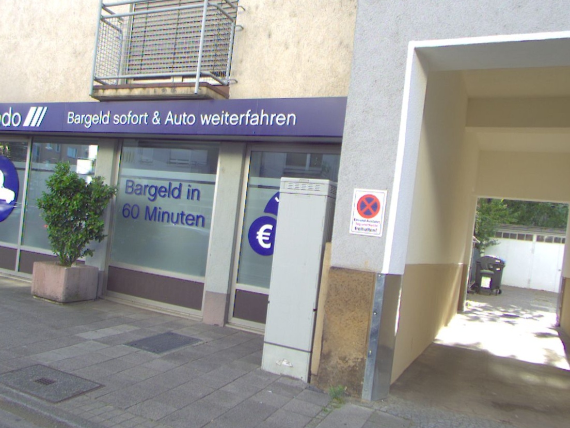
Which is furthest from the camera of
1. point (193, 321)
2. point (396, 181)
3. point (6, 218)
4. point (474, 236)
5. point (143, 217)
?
point (474, 236)

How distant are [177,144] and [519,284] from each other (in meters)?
24.3

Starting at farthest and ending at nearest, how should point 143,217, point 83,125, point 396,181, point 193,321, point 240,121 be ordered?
point 143,217 > point 83,125 > point 193,321 > point 240,121 > point 396,181

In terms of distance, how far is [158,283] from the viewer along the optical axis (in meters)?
7.31

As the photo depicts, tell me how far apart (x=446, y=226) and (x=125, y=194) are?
199 inches

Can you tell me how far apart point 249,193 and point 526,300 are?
16913 millimetres

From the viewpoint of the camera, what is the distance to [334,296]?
15.6 feet

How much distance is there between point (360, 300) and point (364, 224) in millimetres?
664

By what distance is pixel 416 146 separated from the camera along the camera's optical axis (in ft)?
15.9

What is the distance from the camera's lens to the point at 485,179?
557 inches

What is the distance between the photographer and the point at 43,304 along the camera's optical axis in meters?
6.80

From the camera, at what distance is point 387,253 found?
4647 millimetres

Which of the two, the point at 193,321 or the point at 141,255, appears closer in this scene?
the point at 193,321

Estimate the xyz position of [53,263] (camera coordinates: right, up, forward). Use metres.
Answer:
(-3.48, -0.71, 7.34)

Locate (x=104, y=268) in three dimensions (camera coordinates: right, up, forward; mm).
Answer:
(-2822, -806, 7691)

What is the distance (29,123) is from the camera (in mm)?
7857

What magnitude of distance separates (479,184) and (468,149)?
3.90 m

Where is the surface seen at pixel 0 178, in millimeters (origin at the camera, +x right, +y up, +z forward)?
(-5182, 625, 8854)

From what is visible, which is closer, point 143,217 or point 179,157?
point 143,217

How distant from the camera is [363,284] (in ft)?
15.2

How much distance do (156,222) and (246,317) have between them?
1977 millimetres

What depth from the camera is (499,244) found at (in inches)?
1101

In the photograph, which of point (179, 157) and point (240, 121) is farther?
point (179, 157)
